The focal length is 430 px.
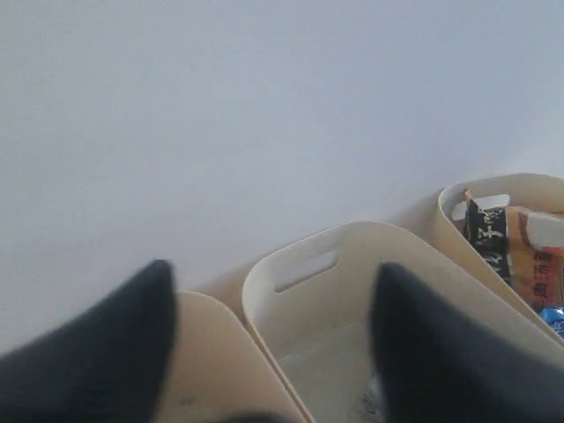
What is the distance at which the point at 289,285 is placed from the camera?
403 mm

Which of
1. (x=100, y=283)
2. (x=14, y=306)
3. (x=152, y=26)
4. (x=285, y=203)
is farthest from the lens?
(x=285, y=203)

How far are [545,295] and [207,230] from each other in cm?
33.4

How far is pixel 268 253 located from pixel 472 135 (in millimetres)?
232

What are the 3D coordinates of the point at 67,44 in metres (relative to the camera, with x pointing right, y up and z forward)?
(-0.107, 0.074, 0.220)

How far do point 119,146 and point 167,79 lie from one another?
0.05 metres

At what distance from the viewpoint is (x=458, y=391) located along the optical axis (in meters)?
0.08

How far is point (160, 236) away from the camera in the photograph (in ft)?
1.01

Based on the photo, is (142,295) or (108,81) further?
(108,81)

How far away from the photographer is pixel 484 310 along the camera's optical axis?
33.2cm

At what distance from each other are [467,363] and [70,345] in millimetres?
68

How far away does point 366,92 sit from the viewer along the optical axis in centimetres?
33.1

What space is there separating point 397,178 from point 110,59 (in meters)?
0.27

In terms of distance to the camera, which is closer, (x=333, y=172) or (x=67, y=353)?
(x=67, y=353)

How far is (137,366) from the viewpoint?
0.10 metres

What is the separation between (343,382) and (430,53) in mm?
313

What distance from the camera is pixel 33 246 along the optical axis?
0.27m

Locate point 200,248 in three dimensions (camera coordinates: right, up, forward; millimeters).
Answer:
(-62, -43, 335)

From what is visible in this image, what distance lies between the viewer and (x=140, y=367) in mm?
99

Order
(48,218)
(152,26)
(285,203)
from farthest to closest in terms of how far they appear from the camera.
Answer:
1. (285,203)
2. (48,218)
3. (152,26)

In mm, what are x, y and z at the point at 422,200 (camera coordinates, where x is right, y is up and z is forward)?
(145, -9, 445)

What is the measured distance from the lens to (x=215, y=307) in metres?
0.33

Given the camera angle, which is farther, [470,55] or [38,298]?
[470,55]
